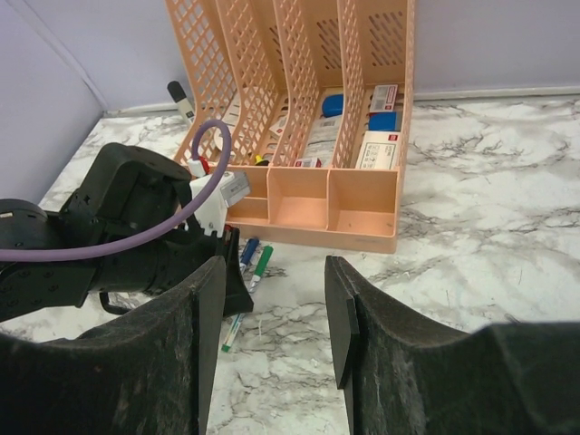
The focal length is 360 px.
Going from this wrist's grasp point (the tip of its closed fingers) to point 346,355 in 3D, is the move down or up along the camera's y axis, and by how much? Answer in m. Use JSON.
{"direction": "down", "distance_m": 0.019}

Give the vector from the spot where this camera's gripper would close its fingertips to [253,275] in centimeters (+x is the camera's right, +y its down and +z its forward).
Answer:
(-4.5, 5.7, 33.6)

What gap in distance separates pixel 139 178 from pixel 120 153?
0.072 ft

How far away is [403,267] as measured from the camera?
436 mm

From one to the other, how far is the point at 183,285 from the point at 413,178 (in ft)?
1.493

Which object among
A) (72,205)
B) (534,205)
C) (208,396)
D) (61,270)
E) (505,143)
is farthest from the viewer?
(505,143)

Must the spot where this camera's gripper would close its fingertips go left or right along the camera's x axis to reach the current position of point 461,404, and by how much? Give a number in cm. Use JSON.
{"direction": "right", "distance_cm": 2.7}

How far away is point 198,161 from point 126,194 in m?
0.099

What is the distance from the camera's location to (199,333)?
102 millimetres

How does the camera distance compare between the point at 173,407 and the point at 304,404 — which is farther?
the point at 304,404

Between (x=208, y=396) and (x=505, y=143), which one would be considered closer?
(x=208, y=396)

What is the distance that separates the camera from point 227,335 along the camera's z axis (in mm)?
444

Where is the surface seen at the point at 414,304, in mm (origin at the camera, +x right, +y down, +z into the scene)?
(141, 98, 409)

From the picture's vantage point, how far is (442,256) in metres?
0.432

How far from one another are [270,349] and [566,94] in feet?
1.826

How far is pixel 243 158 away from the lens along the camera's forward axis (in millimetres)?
560

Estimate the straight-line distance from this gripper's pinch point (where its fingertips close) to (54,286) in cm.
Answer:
18.5

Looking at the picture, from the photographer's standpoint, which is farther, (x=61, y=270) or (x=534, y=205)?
(x=534, y=205)

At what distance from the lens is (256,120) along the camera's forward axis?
1.942ft

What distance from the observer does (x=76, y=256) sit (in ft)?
0.769

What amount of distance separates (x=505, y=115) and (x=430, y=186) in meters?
0.172

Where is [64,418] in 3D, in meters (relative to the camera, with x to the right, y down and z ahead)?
(-0.030, 0.026, 0.046)

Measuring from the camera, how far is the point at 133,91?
0.790 meters

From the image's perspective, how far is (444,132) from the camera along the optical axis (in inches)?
21.23

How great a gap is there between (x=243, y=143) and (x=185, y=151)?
8.9cm

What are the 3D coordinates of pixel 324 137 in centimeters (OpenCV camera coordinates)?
(5.3, -13.1, 57.2)

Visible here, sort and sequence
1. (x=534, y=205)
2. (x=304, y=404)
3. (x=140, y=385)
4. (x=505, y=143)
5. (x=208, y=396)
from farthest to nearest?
1. (x=505, y=143)
2. (x=534, y=205)
3. (x=304, y=404)
4. (x=208, y=396)
5. (x=140, y=385)
